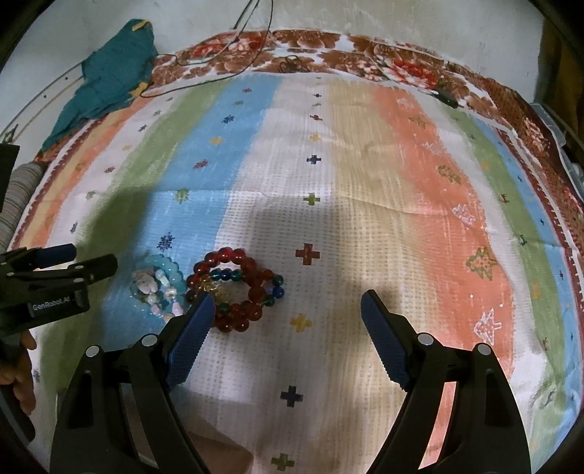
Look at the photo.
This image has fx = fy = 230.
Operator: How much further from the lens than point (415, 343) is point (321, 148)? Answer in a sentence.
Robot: The extra depth of point (321, 148) over point (415, 343) is 0.193 m.
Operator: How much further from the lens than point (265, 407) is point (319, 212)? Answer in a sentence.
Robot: The extra depth of point (319, 212) over point (265, 407) is 0.082 m.
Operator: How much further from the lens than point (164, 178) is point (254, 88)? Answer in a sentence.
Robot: The extra depth of point (254, 88) over point (164, 178) is 0.130 m.
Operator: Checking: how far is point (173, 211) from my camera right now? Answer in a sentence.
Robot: Point (173, 211) appears at a camera distance of 0.219 m.
